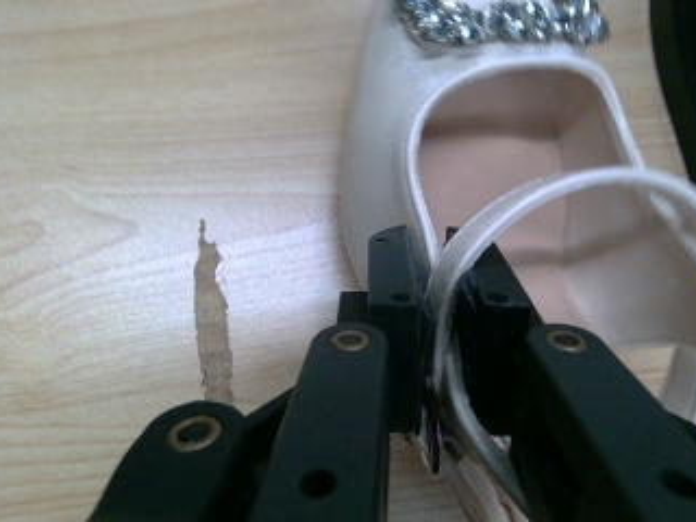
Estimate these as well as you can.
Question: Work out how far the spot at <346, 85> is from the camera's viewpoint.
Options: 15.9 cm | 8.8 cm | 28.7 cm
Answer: 15.9 cm

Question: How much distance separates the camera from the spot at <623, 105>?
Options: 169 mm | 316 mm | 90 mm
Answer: 169 mm

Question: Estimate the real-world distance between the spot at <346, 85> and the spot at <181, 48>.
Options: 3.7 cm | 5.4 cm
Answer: 5.4 cm

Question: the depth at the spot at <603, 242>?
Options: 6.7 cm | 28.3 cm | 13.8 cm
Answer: 13.8 cm

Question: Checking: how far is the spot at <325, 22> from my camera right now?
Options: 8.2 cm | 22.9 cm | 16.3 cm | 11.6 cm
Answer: 16.3 cm

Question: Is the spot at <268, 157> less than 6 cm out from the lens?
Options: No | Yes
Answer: No

